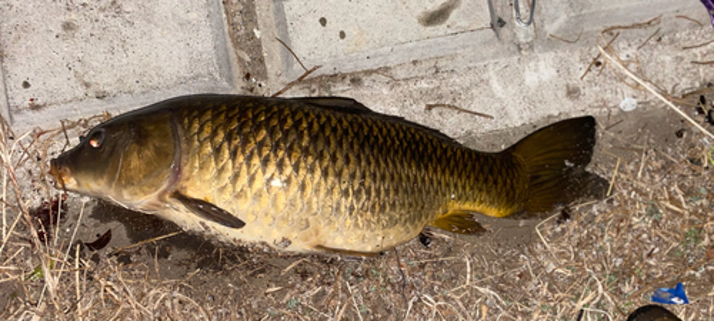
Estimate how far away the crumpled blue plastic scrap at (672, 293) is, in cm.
243.3
